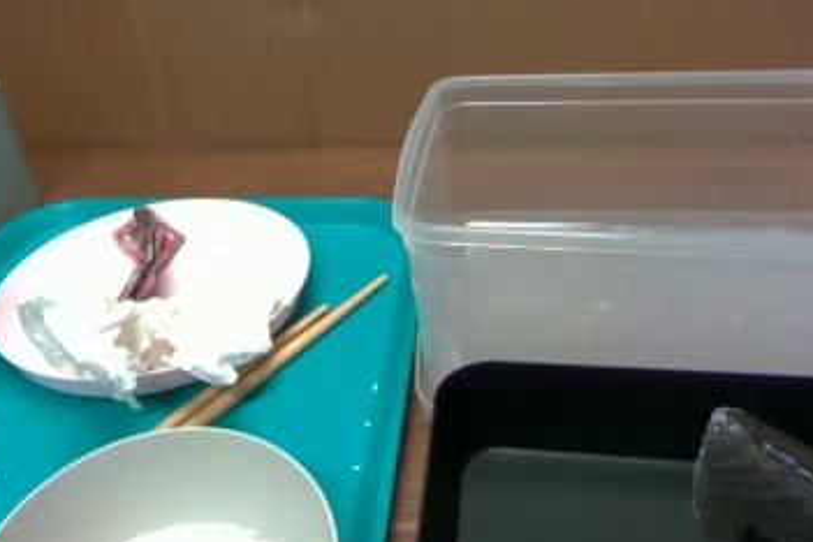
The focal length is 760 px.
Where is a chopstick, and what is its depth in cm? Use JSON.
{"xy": [297, 346], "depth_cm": 39.9}
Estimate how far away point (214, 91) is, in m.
0.650
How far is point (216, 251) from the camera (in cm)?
49.9
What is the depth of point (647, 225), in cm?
46.8
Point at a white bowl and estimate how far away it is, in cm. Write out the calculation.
Pixel: (188, 475)
Edges: (15, 510), (330, 510)
Apparent size = 330 - 15 = 315 px
Physical size ~ 11.7 cm
Distance = focal length * physical size / apparent size = 760 * 11.7 / 315 = 28.2 cm
